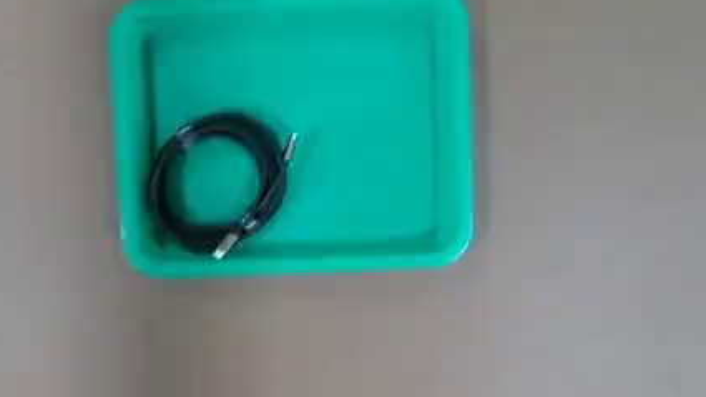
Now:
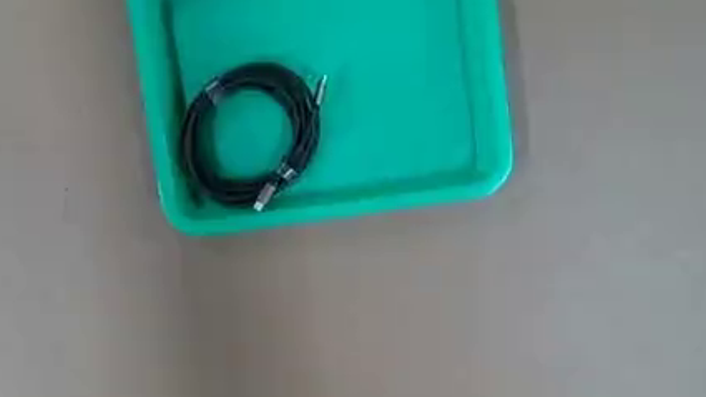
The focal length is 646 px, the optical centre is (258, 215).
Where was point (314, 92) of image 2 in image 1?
[285, 147]
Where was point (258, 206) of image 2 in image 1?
[218, 254]
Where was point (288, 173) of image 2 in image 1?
[251, 224]
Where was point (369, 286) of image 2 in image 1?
[322, 342]
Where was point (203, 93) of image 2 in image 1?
[174, 137]
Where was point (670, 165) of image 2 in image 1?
[624, 253]
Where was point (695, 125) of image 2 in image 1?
[651, 217]
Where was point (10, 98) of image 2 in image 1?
out of view
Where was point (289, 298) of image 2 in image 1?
[242, 346]
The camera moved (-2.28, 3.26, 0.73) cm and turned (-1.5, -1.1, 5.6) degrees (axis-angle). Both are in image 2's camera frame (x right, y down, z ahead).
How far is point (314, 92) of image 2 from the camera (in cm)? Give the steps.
In image 1: (285, 147)
Lens distortion: small
Without the rotation = (285, 147) rotated by (1.5, 1.1, -5.6) degrees = (290, 127)
Disparity in y = 127 - 92 = 35 px
Pixels from centre = 127 - 215 = -88 px
Depth = (focal length * move down - pixels from centre * move ahead) / disparity = (646 * 3.26 - (-88) * 0.73) / 35 = (2105.96 - (-64.24)) / 35 = 2170.2 / 35 = 62.0 cm
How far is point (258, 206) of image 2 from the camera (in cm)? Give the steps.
In image 1: (218, 254)
Lens distortion: small
Without the rotation = (218, 254) rotated by (1.5, 1.1, -5.6) degrees = (234, 240)
Disparity in y = 240 - 206 = 34 px
Pixels from centre = 240 - 215 = 25 px
Depth = (focal length * move down - pixels from centre * move ahead) / disparity = (646 * 3.26 - 25 * 0.73) / 34 = (2105.96 - 18.25) / 34 = 2087.71 / 34 = 61.4 cm
